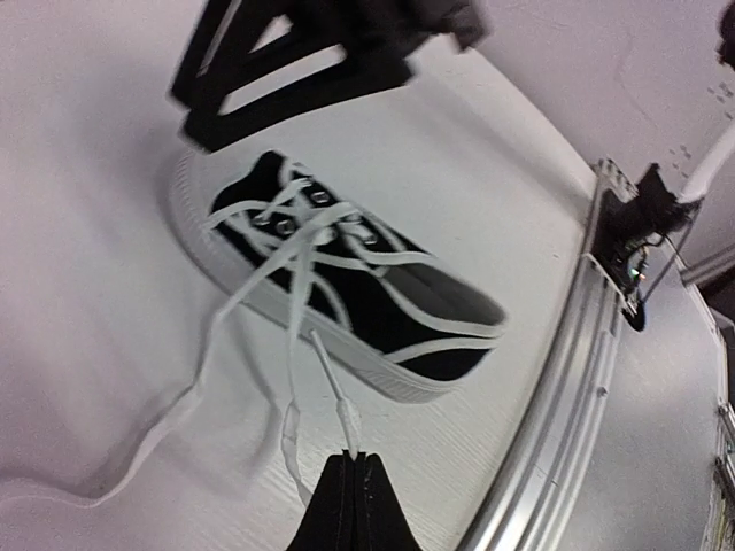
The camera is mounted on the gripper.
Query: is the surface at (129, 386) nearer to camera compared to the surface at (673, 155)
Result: Yep
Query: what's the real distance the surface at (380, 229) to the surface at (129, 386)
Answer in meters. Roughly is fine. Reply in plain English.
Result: Approximately 0.18 metres.
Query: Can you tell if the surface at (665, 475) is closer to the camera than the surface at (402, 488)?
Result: Nope
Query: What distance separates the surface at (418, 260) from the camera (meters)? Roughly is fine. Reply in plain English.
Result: Estimated at 0.23 metres.
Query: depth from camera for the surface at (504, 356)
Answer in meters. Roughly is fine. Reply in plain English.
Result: About 0.33 metres from the camera.
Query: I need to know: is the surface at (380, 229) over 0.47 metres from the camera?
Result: Nope
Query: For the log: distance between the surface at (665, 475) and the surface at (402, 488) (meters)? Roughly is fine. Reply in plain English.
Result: Around 0.42 metres, point to point.
